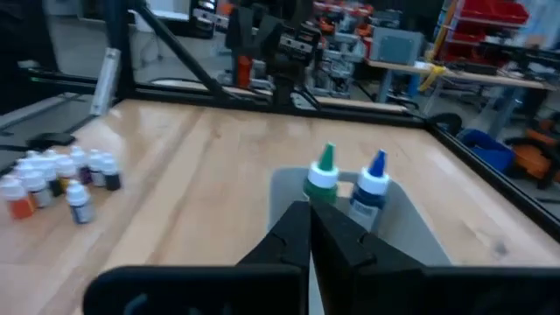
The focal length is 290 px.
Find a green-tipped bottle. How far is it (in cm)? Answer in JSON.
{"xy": [319, 184], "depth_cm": 26.8}
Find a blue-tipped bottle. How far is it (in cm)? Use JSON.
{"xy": [370, 187], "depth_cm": 26.6}
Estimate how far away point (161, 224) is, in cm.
31.8
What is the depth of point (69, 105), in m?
2.571
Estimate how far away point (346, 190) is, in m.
0.310
